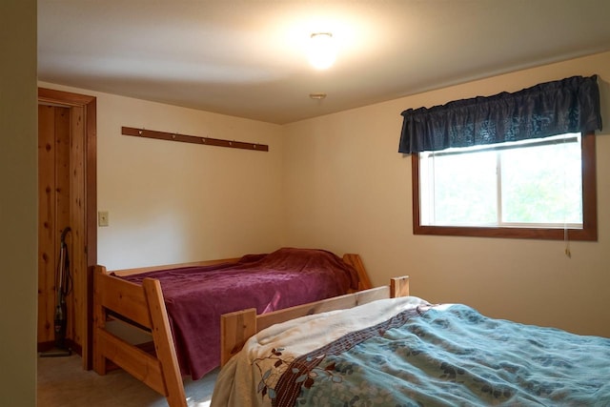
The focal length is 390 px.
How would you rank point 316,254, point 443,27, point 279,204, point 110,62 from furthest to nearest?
1. point 279,204
2. point 316,254
3. point 110,62
4. point 443,27

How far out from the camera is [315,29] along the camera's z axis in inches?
80.0

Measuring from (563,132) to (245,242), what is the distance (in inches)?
115

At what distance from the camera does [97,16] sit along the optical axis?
74.4 inches

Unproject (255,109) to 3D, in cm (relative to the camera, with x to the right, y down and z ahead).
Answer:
(-47, -90, 368)

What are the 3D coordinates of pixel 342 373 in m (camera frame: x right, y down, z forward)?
(0.13, 0.58, 1.32)

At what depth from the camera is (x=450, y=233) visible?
3027 millimetres

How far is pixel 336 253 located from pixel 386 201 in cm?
77

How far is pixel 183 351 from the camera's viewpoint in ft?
7.73

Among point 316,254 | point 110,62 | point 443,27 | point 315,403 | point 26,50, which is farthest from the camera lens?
point 316,254

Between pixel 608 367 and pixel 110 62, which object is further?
pixel 110 62

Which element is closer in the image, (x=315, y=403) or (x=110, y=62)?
(x=315, y=403)

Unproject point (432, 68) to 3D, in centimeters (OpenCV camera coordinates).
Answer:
(87, -93, 264)

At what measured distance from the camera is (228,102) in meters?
3.44

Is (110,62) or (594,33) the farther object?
(110,62)

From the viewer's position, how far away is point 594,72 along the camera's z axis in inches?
94.3

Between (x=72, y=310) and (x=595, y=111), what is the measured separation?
4262mm

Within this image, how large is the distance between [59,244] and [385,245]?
294 centimetres

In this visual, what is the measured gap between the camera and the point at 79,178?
123 inches

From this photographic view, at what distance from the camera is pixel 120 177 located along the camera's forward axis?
126 inches

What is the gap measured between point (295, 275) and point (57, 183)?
2319 mm

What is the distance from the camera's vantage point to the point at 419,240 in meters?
3.22

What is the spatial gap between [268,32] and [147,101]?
175 cm
